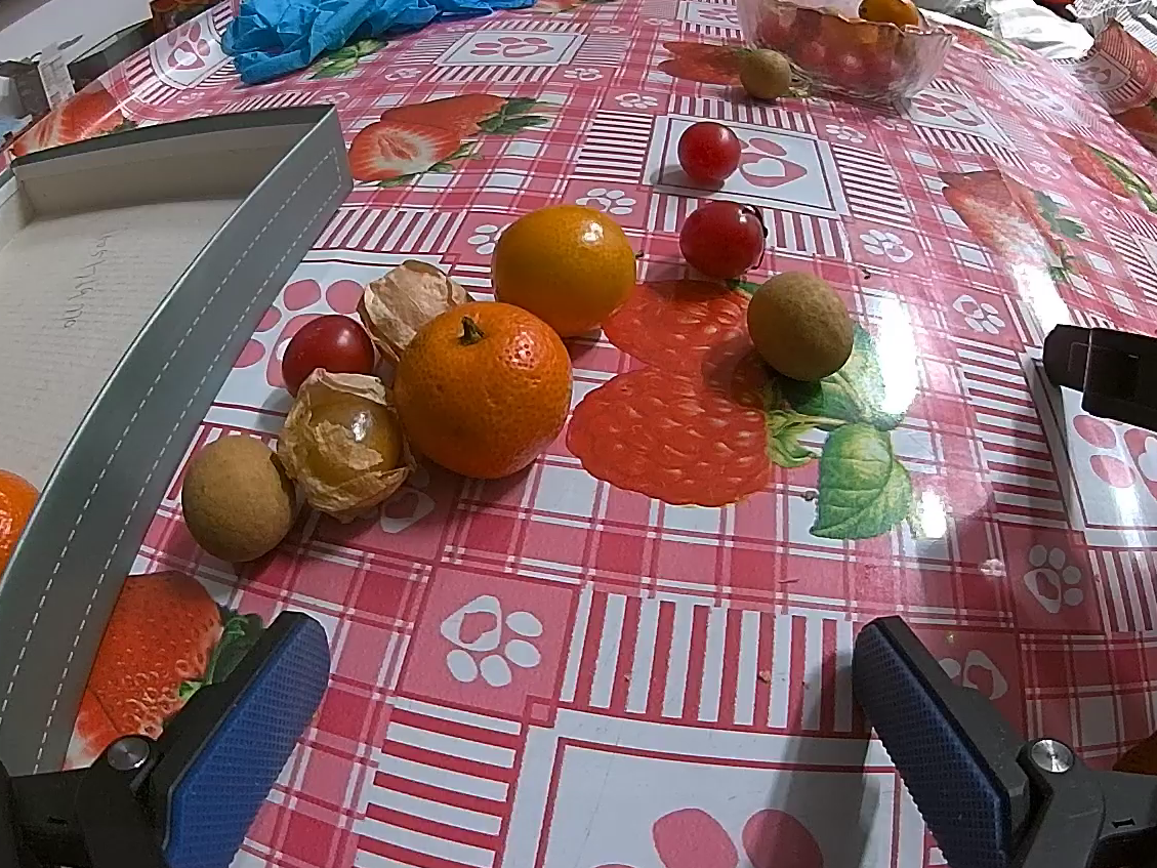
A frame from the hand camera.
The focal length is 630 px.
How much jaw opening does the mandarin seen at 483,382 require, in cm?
3.5
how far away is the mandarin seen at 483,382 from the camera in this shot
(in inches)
4.6
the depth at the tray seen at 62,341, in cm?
16.0
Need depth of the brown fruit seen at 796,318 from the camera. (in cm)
14.0
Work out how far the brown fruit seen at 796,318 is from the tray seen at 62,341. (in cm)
23.1
